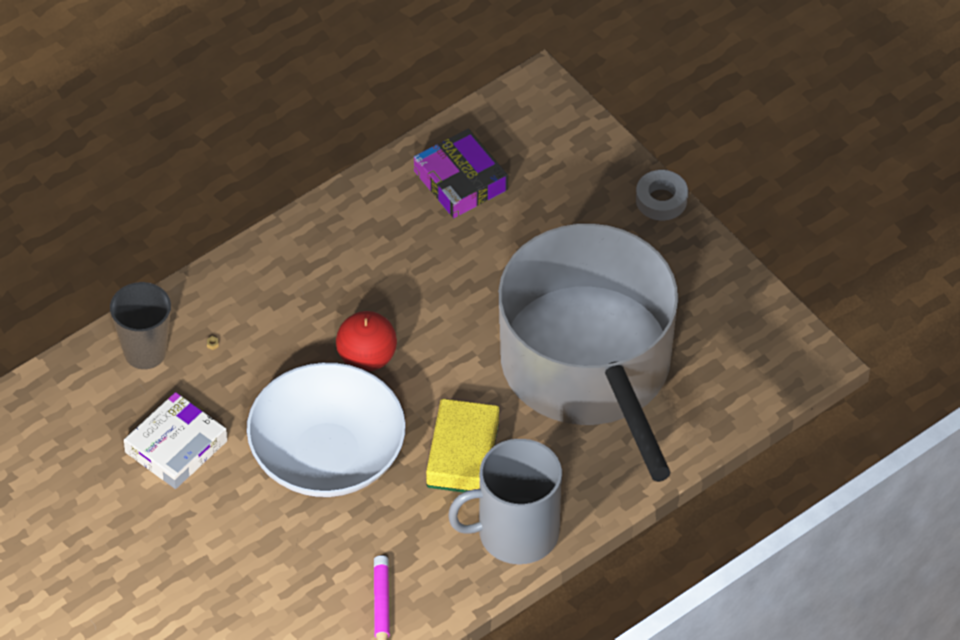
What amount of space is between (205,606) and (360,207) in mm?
572

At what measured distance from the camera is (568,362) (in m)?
4.808

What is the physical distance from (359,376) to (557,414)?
22.6 cm

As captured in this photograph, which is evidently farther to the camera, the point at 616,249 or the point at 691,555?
the point at 691,555

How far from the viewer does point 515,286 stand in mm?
4800

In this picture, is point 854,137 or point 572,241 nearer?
point 572,241

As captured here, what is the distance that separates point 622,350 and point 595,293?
86 millimetres

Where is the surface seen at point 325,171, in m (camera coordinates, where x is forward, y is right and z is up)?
(5.747, -0.210, 0.202)

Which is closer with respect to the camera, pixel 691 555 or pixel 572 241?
pixel 572 241

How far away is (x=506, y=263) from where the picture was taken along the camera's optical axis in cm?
489.5

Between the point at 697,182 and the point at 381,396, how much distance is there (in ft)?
3.634

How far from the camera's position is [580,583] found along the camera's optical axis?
5.360 m

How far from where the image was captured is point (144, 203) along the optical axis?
5714 millimetres

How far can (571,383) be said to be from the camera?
184.89 inches

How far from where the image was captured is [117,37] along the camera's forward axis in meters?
5.884

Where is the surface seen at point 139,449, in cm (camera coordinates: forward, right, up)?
(470.8, -37.9, -14.4)

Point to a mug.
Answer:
[516,502]

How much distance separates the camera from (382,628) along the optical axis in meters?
4.585
